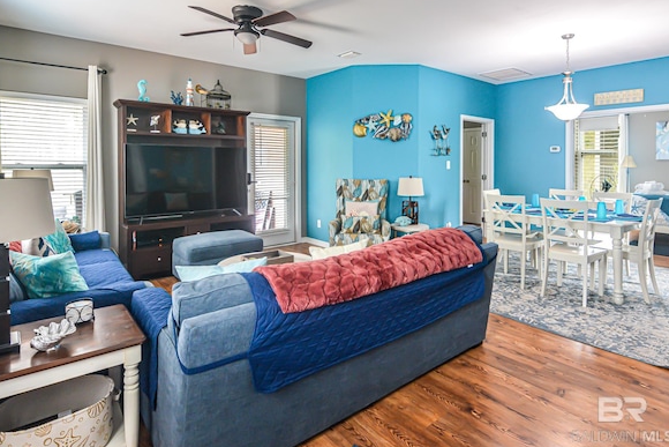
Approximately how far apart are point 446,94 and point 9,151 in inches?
216

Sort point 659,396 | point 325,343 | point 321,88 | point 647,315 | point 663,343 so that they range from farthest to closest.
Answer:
1. point 321,88
2. point 647,315
3. point 663,343
4. point 659,396
5. point 325,343

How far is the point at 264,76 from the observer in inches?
244

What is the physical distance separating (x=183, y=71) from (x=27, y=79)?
1687mm

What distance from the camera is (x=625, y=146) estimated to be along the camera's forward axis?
7044 millimetres

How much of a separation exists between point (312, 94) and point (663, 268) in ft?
17.5

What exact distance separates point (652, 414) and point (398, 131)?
4.34m

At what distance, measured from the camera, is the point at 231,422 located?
5.31 ft

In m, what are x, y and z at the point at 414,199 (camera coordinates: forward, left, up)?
(5.90, -1.14, 0.34)

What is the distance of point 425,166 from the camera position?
5868mm

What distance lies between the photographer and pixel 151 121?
5113 mm

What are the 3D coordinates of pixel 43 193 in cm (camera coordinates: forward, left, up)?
(151, 104, 11)

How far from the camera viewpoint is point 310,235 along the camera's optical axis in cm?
679

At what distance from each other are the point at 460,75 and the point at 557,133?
5.68ft

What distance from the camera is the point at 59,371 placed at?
1469mm

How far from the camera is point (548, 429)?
2.02 meters

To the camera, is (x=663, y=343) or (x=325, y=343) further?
(x=663, y=343)

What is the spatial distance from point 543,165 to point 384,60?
3103mm

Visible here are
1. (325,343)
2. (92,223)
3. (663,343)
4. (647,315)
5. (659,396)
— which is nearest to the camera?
(325,343)

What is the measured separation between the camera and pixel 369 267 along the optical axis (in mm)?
1956

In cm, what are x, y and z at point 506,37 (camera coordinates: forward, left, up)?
(452, -189, 203)

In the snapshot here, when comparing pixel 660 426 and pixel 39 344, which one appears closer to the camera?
pixel 39 344

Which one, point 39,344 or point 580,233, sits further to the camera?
point 580,233
